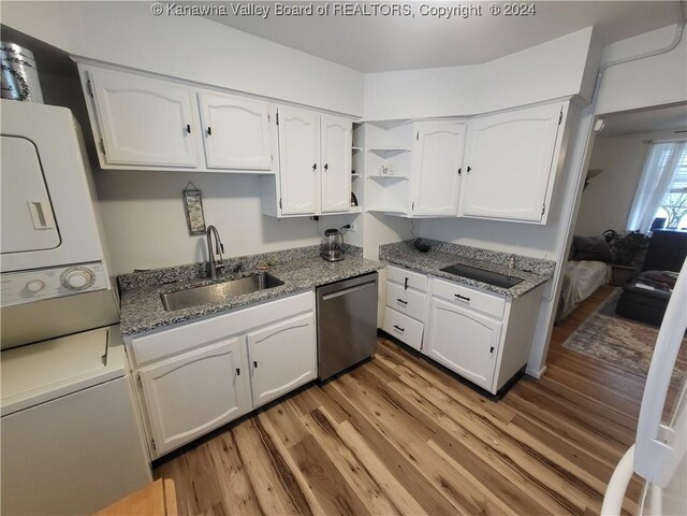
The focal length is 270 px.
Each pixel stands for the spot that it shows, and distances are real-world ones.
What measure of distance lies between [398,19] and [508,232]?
1.74m

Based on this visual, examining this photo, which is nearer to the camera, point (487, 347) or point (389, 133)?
point (487, 347)

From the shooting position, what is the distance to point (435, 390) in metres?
2.08

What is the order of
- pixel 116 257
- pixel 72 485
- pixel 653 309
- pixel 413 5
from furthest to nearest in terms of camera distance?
pixel 653 309 → pixel 116 257 → pixel 413 5 → pixel 72 485

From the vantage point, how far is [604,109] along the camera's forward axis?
1714 millimetres

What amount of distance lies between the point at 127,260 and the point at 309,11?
178cm

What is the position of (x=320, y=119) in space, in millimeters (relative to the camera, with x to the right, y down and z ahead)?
(-172, -1026, 2016)

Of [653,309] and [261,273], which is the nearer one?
[261,273]

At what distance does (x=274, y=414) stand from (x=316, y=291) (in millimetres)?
887

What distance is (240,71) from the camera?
1.63 m

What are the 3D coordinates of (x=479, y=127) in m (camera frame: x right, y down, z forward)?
(1.03, -0.99, 2.05)

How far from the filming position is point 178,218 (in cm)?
184

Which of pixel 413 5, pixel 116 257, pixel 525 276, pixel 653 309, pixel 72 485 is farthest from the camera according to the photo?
pixel 653 309

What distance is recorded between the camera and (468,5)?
53.7 inches

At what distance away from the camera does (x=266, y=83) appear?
1731mm

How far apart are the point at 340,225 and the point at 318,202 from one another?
1.81 ft

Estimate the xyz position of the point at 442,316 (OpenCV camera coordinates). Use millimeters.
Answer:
(797, 469, 2174)

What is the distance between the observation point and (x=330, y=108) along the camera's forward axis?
204 centimetres

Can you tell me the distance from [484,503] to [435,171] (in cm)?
212

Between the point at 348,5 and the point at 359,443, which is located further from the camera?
the point at 359,443

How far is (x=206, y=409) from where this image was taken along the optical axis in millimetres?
1575

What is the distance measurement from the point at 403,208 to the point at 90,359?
86.7 inches

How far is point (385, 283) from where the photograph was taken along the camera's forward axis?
2580 millimetres
